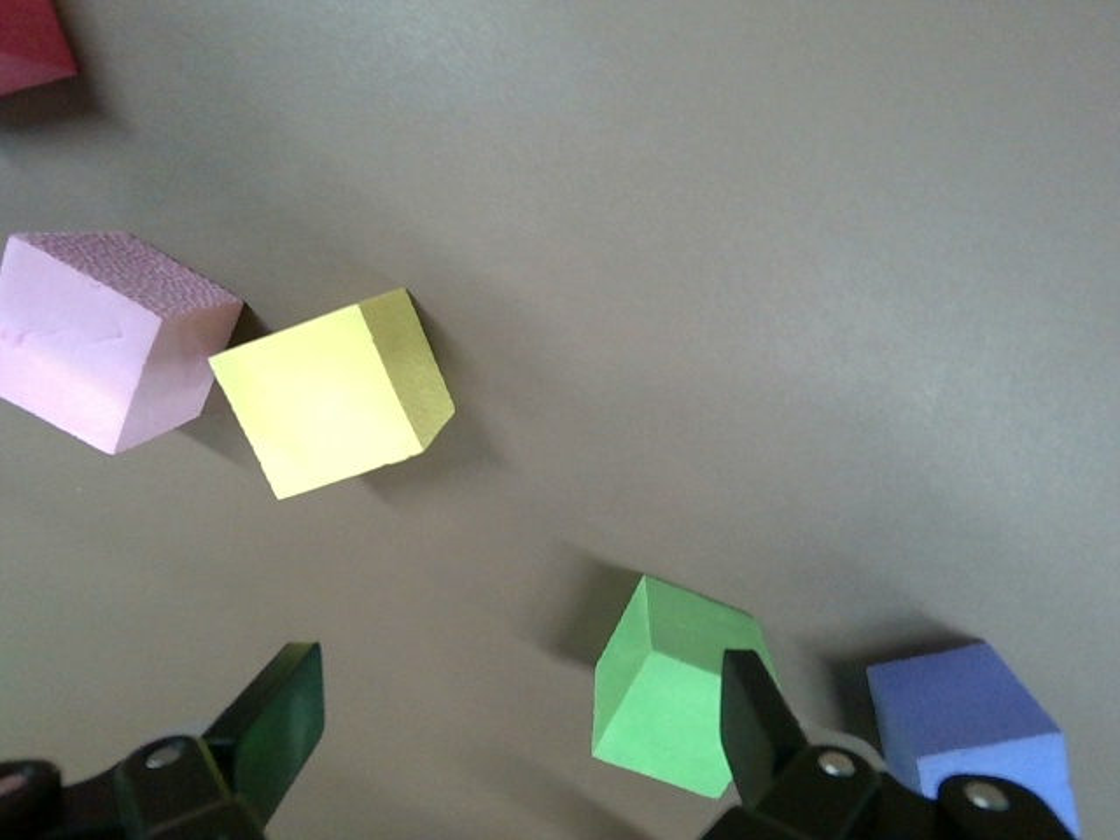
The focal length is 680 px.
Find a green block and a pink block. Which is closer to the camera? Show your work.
Green block: pixel (658, 669), depth ≈ 27.6 cm
Pink block: pixel (111, 328), depth ≈ 24.9 cm
Depths: 24.9 < 27.6
Closer: pink block
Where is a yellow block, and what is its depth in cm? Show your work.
Position in the image: (340, 394)
Edge pixels: (245, 430), (434, 362)
Size in pixels = √((434 - 245)² + (430 - 362)²) = 201 px
Real size ≈ 8.0 cm
Distance = focal length × real size / size in pixels = 680 × 8.0 / 201 = 27.1 cm
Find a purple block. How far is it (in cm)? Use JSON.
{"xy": [954, 713], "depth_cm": 29.5}
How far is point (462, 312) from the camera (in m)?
0.298
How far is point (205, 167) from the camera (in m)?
0.287
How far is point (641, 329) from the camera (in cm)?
29.4
